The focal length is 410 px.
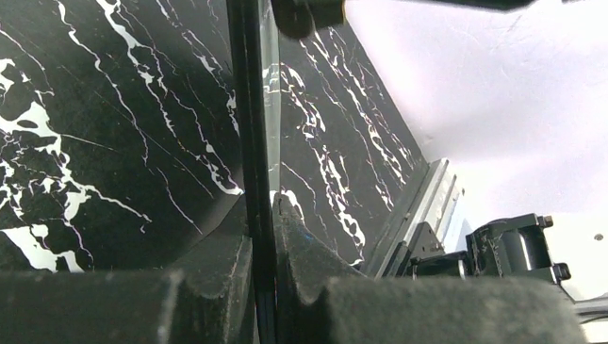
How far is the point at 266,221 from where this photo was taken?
0.320 feet

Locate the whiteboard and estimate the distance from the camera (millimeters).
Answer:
[249, 66], 77 millimeters

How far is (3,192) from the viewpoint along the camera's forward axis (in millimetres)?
190

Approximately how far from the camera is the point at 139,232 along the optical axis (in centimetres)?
24.0

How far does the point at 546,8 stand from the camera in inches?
21.30

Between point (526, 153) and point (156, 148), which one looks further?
point (526, 153)

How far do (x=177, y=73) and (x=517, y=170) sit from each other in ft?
1.848

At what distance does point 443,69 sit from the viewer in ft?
2.070

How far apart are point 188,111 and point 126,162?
0.072m

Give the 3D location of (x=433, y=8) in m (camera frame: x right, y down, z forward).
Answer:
(0.186, -0.238, 0.596)

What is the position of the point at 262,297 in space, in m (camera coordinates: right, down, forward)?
(-0.010, 0.030, 0.099)

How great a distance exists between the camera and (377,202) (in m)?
0.483

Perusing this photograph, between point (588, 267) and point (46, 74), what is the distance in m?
0.420

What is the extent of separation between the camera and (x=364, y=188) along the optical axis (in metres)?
0.469

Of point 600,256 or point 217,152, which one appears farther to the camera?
point 600,256

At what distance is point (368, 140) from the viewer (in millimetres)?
520

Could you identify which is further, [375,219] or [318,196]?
[375,219]

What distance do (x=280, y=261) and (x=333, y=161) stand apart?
13.95 inches
